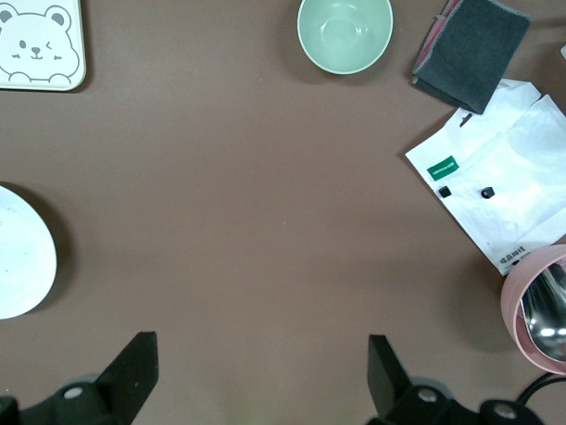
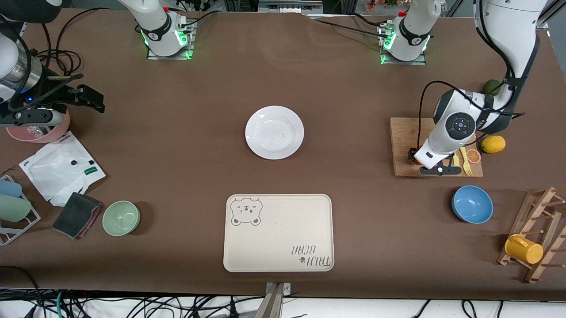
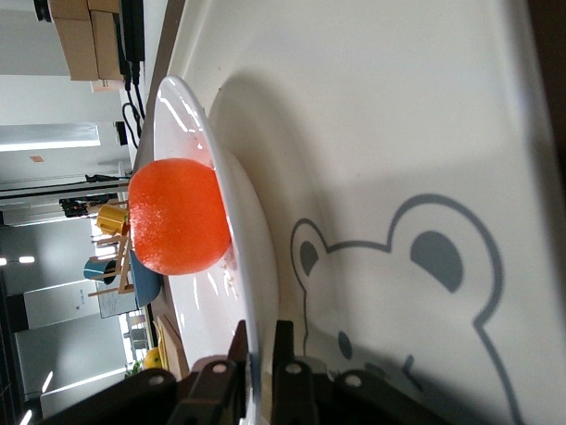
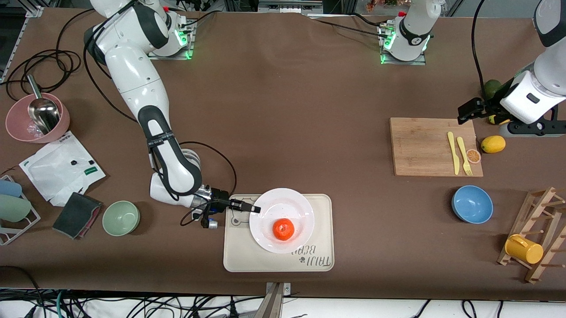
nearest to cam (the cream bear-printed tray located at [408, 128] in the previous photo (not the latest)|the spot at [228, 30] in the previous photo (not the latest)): cream bear-printed tray located at [408, 128] in the previous photo (not the latest)
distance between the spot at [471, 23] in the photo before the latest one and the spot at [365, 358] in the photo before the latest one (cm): 10.8
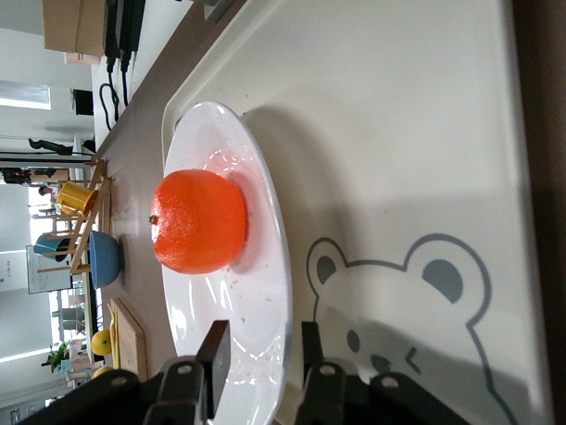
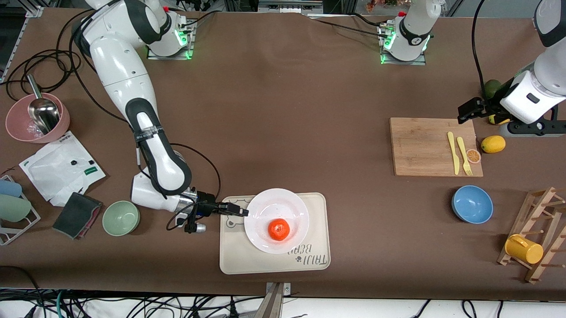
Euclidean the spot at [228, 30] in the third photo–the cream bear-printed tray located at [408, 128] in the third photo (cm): 14.7
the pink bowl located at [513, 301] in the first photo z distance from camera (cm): 50.8
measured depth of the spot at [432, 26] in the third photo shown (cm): 8.4
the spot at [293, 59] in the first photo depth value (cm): 50.6
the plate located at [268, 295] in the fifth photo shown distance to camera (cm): 22.4
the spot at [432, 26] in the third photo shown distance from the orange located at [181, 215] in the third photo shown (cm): 14.2
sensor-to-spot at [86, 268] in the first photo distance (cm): 58.5
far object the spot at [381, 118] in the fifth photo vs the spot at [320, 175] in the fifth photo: spot at [320, 175] in the fifth photo
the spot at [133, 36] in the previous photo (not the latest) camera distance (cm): 59.8
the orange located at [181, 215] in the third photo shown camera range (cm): 18.6
